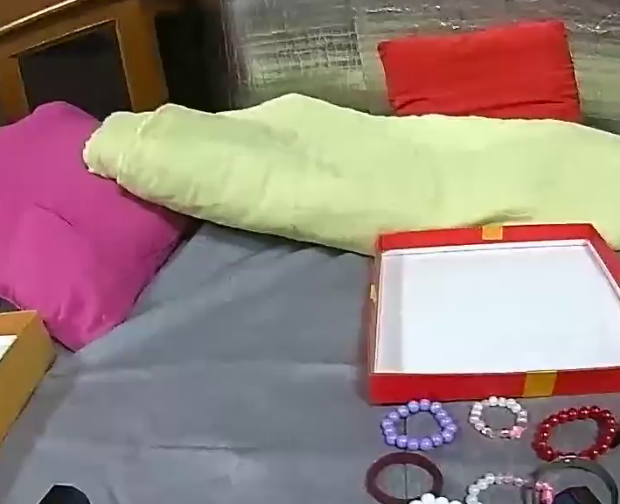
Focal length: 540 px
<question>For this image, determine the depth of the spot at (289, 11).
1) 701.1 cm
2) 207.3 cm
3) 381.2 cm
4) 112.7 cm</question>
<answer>4</answer>
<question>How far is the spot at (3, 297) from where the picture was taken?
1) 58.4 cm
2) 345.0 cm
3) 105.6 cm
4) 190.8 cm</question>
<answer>1</answer>
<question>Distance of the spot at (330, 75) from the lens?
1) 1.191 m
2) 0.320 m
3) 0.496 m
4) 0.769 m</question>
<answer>1</answer>
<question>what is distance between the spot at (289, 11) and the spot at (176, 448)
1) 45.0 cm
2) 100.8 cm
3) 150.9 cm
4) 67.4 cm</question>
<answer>2</answer>
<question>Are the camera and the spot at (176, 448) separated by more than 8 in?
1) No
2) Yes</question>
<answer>2</answer>
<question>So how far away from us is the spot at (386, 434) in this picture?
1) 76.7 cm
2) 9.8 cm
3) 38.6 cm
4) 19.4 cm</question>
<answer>3</answer>
